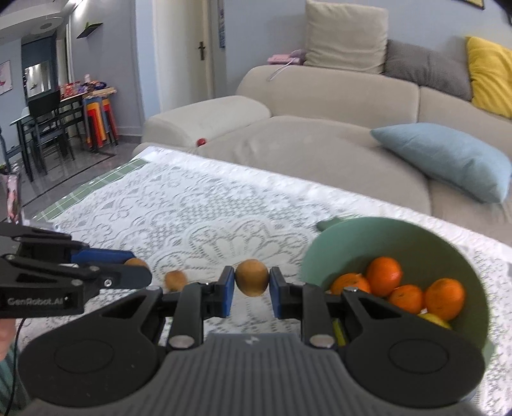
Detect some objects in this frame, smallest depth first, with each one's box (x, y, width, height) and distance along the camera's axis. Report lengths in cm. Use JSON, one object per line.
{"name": "yellow fruit", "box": [418, 313, 34, 17], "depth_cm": 15.3}
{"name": "orange fruit", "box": [425, 278, 41, 43], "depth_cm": 16.4}
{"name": "orange fruit", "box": [388, 284, 36, 31], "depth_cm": 19.8}
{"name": "green bowl", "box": [300, 217, 189, 133], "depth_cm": 22.3}
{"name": "orange fruit", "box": [366, 257, 37, 40], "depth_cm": 22.6}
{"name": "orange fruit", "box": [330, 273, 41, 22], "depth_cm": 22.8}
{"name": "beige cushion", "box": [197, 117, 233, 97], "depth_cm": 64.7}
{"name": "beige sofa", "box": [135, 66, 377, 179], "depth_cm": 86.5}
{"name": "beige cushion", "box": [305, 0, 83, 74], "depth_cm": 88.9}
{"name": "beige cushion", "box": [237, 65, 182, 63], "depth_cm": 94.1}

